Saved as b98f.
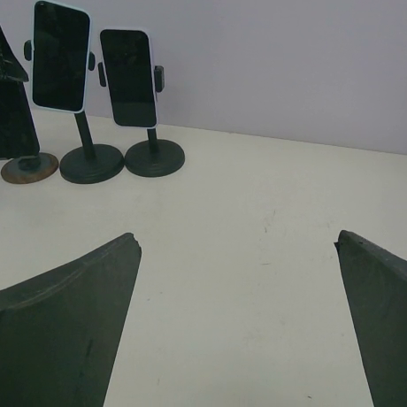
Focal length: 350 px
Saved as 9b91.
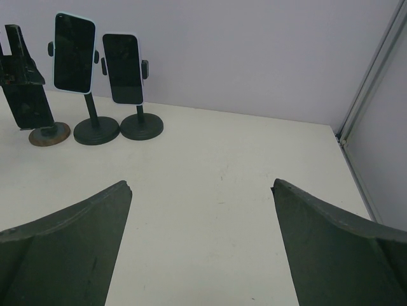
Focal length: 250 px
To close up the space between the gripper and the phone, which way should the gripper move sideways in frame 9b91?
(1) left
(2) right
1

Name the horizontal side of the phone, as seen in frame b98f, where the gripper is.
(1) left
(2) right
2

